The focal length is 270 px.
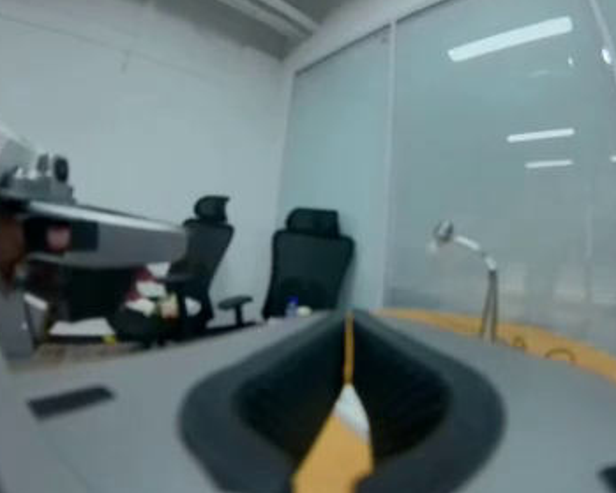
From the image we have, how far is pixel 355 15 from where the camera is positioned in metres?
1.475

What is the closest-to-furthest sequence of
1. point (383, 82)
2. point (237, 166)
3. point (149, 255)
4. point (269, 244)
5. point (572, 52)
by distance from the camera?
1. point (149, 255)
2. point (572, 52)
3. point (383, 82)
4. point (237, 166)
5. point (269, 244)

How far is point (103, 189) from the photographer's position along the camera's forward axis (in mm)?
1604

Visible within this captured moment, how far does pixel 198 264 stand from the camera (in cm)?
167.2

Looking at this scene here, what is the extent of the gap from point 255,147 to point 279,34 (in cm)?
128.3

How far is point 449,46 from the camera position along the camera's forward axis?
0.974 m

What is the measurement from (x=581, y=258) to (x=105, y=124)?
2717 mm

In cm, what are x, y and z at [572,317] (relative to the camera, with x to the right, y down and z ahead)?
(92.6, 31.7, 69.6)

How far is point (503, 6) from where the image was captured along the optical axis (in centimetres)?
70.6

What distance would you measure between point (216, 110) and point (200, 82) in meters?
0.275

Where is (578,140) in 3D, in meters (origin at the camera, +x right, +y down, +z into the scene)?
(0.985, -0.333, 0.618)

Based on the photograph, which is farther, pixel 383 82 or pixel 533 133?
pixel 383 82

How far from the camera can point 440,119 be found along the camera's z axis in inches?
42.16

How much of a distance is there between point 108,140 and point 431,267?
7.157ft

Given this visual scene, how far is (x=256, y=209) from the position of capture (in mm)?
2196

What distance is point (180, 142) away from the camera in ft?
6.010

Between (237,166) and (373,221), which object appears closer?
(373,221)

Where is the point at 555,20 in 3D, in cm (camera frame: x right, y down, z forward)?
(103.5, -89.8, 55.1)

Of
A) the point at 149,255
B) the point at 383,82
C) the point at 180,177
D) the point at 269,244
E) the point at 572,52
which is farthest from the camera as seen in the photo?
the point at 269,244

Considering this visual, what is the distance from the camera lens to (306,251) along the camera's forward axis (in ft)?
5.230

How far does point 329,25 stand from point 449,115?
149.5cm

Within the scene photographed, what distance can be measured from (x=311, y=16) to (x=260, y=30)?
1.729 ft

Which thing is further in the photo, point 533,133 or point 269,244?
point 269,244
